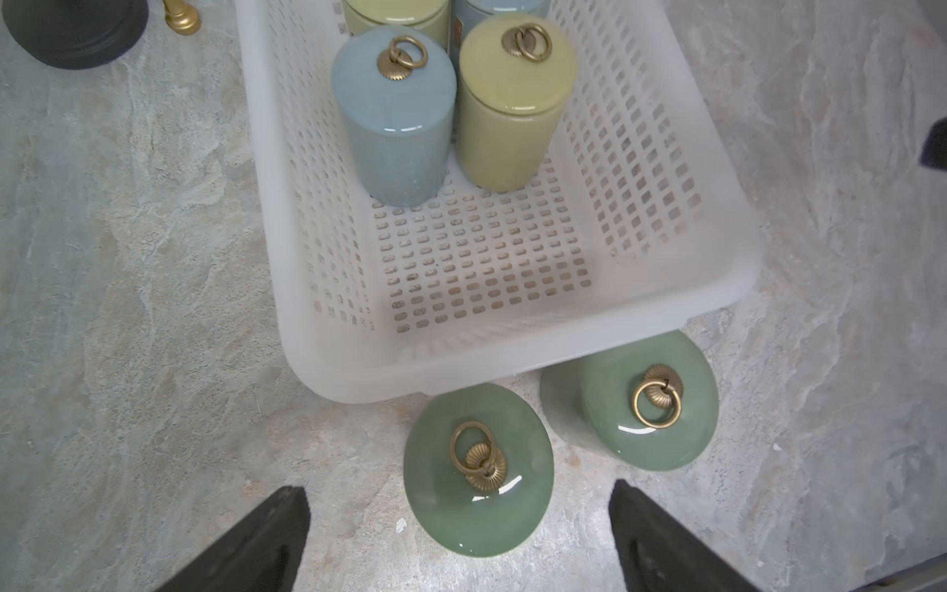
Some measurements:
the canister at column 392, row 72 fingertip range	218 mm
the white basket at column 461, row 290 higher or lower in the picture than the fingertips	higher
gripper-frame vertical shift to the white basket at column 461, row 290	24 mm down
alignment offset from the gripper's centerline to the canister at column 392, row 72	42 mm left, 117 mm up
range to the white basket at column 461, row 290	273 mm
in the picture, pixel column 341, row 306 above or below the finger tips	above
